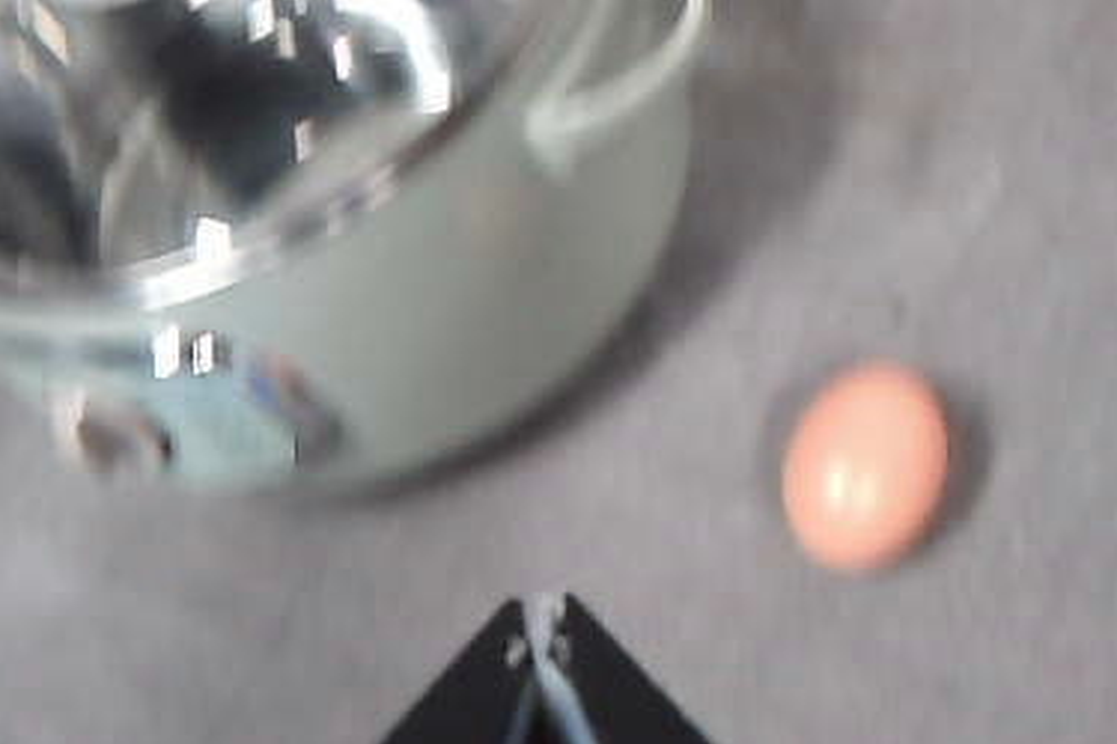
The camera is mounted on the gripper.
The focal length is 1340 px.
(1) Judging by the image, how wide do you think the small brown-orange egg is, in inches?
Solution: Roughly 1.7 inches
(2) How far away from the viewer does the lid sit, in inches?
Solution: Roughly 20.3 inches
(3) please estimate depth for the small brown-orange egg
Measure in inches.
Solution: Roughly 14.5 inches
